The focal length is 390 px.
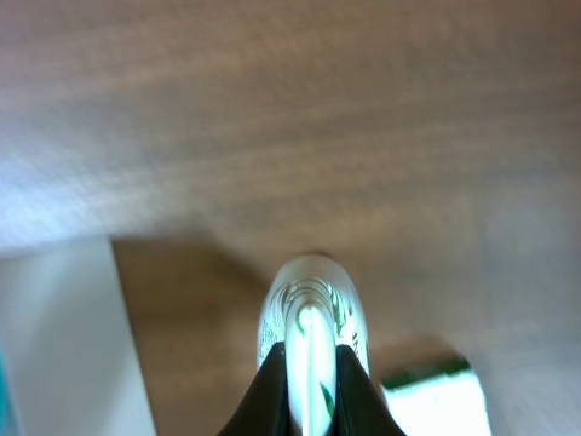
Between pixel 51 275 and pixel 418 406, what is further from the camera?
pixel 51 275

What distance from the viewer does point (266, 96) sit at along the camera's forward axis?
258mm

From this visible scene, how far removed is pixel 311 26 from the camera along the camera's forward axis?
254 millimetres

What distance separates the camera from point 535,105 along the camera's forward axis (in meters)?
0.247

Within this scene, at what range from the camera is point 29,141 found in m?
0.268

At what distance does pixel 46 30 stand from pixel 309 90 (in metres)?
0.175

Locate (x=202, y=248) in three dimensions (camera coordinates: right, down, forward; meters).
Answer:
(-0.057, 0.020, 0.264)

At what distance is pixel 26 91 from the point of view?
0.877 feet

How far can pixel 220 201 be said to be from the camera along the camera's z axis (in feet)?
0.859

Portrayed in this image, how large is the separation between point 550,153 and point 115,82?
290mm

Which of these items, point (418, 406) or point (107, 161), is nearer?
point (418, 406)

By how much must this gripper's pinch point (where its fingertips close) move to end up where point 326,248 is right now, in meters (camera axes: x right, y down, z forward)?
(0.017, -0.014, 0.164)

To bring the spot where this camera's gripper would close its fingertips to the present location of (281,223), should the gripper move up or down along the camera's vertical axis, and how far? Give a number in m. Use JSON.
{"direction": "up", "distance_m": 0.031}

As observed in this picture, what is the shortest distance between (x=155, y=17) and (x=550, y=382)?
358 mm

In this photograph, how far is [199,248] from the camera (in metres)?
0.264

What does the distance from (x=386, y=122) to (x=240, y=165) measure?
0.100m

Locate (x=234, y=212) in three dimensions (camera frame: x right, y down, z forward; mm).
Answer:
(-36, -4, 262)

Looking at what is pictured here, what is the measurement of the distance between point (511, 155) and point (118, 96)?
0.262m

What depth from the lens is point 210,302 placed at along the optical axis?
0.265m

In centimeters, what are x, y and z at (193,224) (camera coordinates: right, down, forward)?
(-6.3, 0.4, 26.3)

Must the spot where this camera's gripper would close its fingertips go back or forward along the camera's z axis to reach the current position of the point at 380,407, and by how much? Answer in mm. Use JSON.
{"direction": "back", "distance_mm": 33}

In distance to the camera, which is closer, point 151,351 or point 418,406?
point 418,406

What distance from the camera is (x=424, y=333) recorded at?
256 millimetres

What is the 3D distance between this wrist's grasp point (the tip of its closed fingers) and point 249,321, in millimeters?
175

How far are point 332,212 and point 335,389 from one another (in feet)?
0.609
